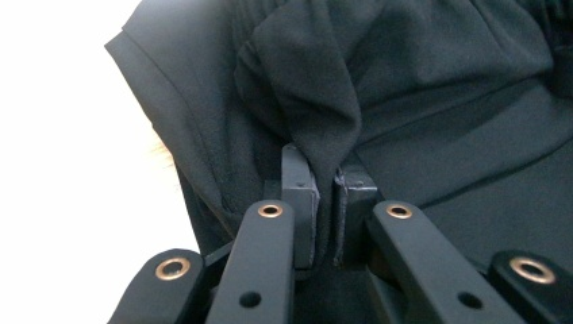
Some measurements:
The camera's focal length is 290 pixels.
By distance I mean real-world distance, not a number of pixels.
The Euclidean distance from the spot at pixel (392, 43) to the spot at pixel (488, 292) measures 8.8 cm.
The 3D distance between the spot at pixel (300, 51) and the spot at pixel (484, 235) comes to 10.9 cm.
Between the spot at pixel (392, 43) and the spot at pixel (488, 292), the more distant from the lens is the spot at pixel (392, 43).
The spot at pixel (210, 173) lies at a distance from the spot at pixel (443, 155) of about 9.8 cm.
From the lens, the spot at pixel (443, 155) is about 12.6 cm away.
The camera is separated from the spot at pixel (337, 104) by 8.9 cm.
